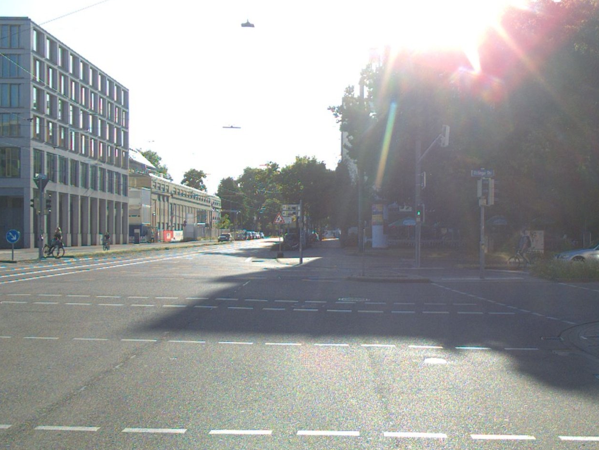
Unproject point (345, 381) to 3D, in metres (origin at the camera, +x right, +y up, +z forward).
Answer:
(0.49, -1.61, 8.36)

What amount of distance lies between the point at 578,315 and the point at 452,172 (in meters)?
28.6

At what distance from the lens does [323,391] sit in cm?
798

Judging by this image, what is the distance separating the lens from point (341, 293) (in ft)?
67.1

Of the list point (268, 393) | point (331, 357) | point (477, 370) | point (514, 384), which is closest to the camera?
point (268, 393)

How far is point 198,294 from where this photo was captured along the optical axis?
1918 centimetres

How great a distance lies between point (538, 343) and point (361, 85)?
4555 centimetres

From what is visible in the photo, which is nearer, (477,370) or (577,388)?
(577,388)

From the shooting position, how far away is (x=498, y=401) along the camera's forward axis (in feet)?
25.1

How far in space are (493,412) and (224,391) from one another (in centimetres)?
267

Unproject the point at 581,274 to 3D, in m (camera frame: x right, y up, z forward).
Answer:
(8.86, -1.49, 23.80)

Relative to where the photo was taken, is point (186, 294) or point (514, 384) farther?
point (186, 294)

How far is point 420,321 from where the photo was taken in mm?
14362

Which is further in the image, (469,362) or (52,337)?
(52,337)

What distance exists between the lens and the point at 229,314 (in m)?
15.2

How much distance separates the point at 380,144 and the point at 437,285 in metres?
24.9

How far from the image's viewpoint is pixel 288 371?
8980 millimetres

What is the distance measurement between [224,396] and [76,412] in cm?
140

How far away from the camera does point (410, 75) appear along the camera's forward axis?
5285 cm

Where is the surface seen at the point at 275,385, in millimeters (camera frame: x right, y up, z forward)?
(-248, -1618, 8245)

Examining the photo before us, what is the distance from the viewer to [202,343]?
11357 millimetres

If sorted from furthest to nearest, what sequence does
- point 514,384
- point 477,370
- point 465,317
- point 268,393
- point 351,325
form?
point 465,317 > point 351,325 > point 477,370 > point 514,384 > point 268,393

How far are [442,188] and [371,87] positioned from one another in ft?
34.5
